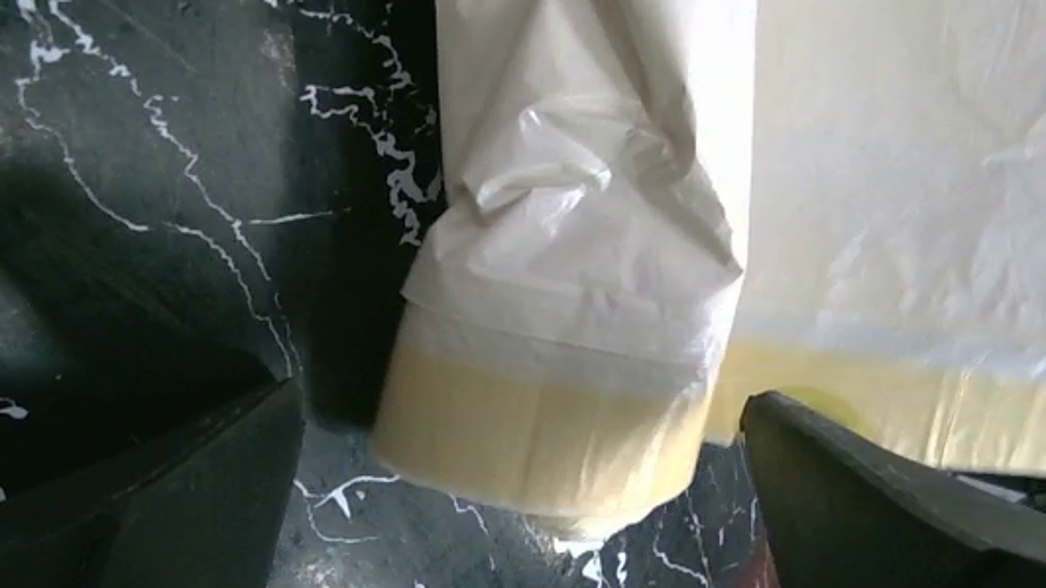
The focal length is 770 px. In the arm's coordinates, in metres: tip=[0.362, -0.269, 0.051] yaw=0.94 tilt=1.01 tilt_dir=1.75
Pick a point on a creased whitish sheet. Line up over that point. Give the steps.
Creased whitish sheet: at (577, 276)
Going straight down, the gripper lands at: (523, 407)
Gap right in the picture ≈ 0.006 m
Gap up in the picture ≈ 0.026 m
Picture right, in the arm's axes = (cos(yaw), sin(yaw)) = (cos(0.94), sin(0.94)) = (0.590, 0.808)
Picture up, in the arm's axes = (-sin(yaw), cos(yaw)) = (-0.808, 0.590)
Move = gap right * picture right + gap up * picture up = 0.006 * (0.590, 0.808) + 0.026 * (-0.808, 0.590) = (-0.017, 0.020) m
Goal = tip + move = (0.362, -0.269) + (-0.017, 0.020) = (0.345, -0.249) m
Length of the move = sqrt((-0.017)^2 + 0.020^2) = 0.026 m
Lined up before the move (within 0.02 m)? 0.026 >= 0.02, so no
